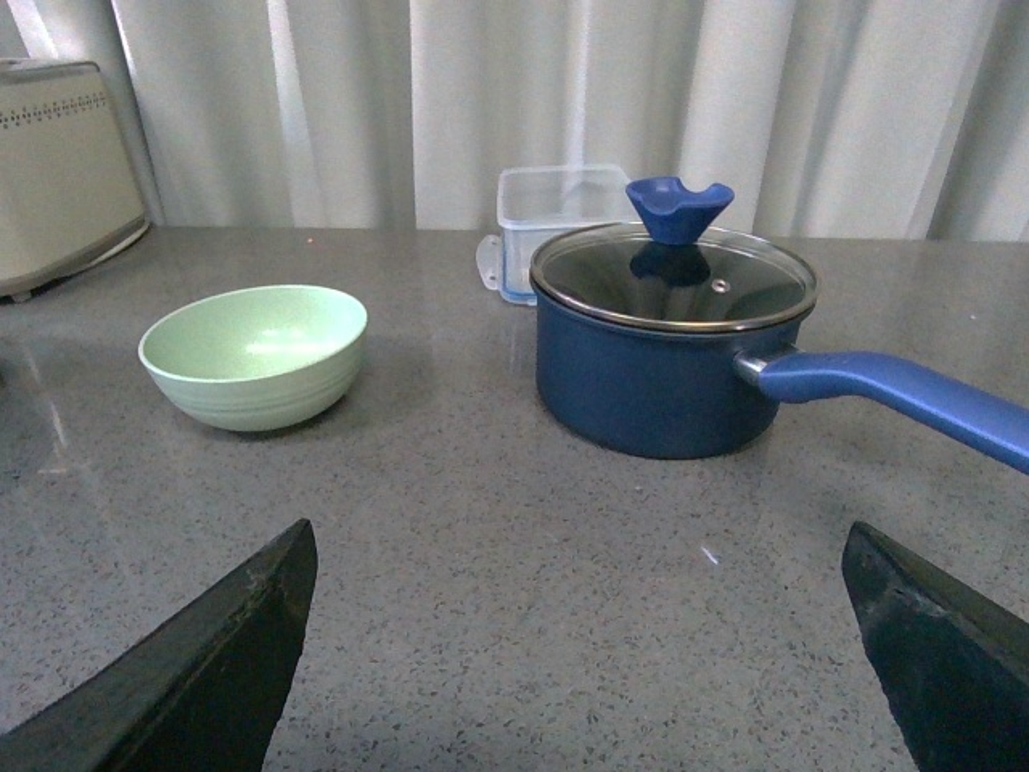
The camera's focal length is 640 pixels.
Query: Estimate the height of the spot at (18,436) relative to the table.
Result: Its height is 0 millimetres.
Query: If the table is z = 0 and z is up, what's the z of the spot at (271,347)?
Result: It's 20 millimetres up.
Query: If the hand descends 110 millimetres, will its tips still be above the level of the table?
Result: yes
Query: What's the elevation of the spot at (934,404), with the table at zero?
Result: It's 94 millimetres up.
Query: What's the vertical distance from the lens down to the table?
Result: It's 228 millimetres up.
